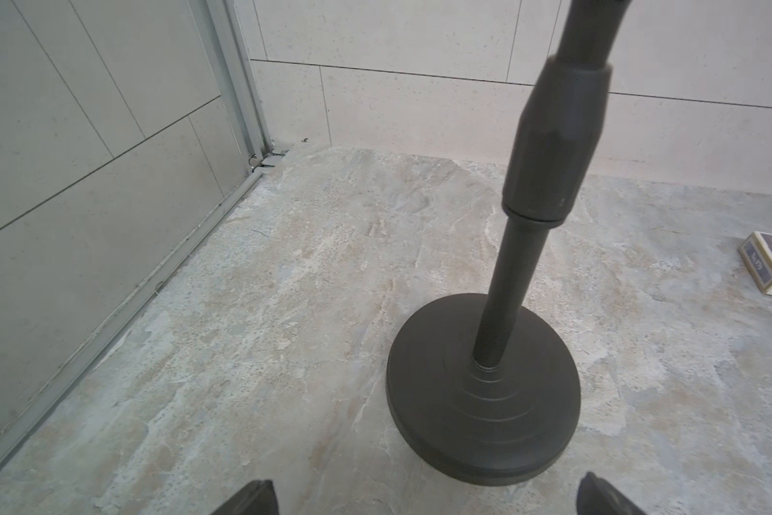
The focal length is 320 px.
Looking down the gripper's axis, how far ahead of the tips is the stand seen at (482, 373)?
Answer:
0.082 m
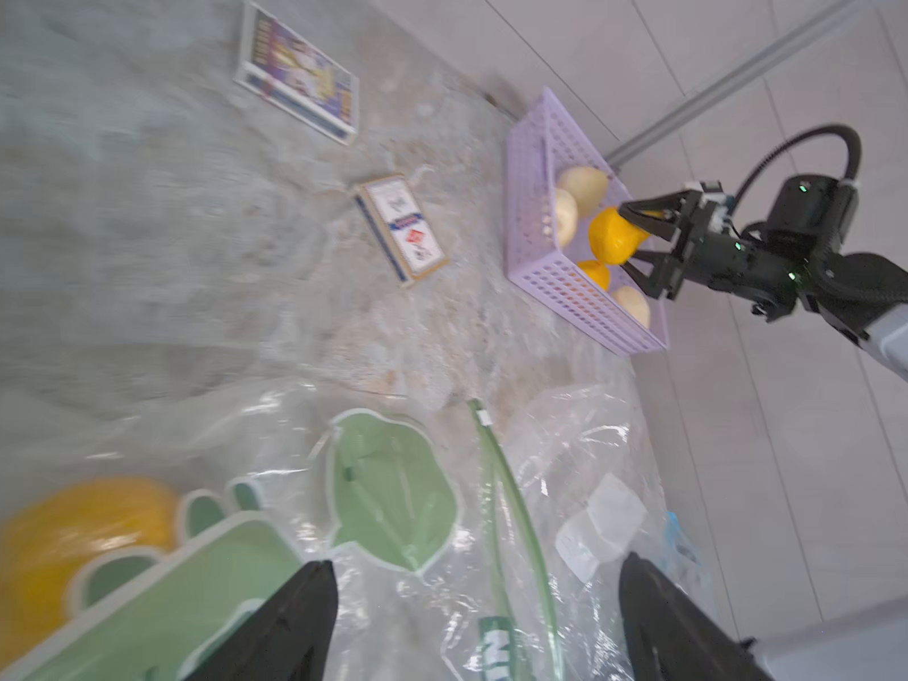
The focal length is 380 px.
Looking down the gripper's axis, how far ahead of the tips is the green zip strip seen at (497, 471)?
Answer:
0.224 m
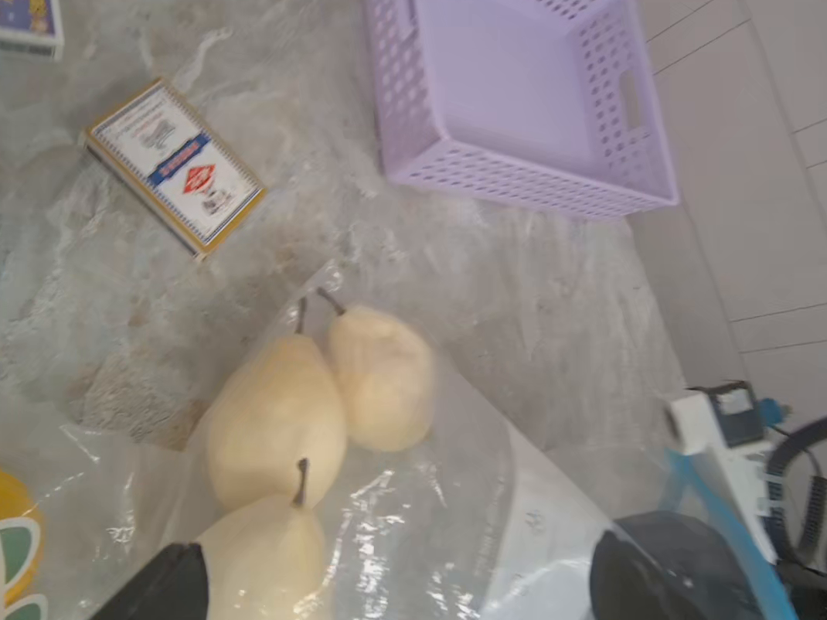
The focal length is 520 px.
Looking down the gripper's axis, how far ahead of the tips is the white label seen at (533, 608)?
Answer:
0.085 m
